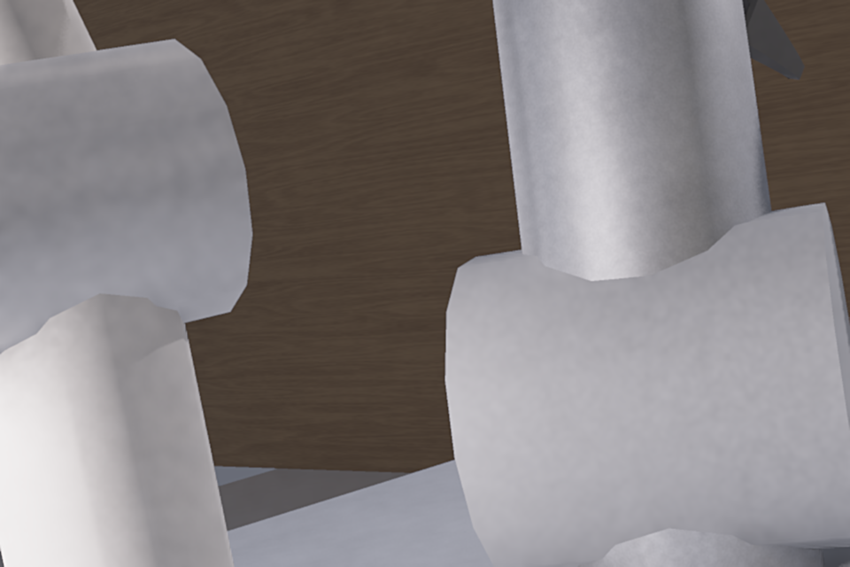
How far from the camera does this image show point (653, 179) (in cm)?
44.9

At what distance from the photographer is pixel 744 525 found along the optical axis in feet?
1.445

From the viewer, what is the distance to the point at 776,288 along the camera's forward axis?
16.87 inches

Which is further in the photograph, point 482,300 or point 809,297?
point 482,300

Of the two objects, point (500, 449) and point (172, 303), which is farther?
point (500, 449)

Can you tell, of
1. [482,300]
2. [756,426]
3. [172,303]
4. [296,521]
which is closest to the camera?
[172,303]

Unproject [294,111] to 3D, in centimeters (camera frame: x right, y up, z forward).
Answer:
(-40.5, 53.4, 488.6)

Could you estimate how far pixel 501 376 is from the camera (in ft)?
1.457

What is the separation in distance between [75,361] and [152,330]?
15mm

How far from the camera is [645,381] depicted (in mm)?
431

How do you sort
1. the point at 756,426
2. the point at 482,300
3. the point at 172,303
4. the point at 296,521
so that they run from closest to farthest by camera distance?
the point at 172,303
the point at 756,426
the point at 482,300
the point at 296,521

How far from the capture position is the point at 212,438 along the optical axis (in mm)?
5503

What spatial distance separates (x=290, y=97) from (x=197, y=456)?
182.99 inches

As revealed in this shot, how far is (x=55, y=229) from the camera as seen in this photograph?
26.7 centimetres

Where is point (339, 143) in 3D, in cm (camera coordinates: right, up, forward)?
(-25.9, 42.6, 478.2)

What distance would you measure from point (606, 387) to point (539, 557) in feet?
0.200

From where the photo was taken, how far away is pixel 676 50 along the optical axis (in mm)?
455

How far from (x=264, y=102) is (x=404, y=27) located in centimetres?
66.2

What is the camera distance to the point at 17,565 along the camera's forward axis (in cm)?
28.6

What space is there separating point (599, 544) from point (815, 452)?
0.230ft

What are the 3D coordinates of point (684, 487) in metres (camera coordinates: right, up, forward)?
(0.072, -0.056, 0.434)

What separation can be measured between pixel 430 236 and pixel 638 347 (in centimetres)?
417.6

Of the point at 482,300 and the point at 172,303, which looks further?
the point at 482,300
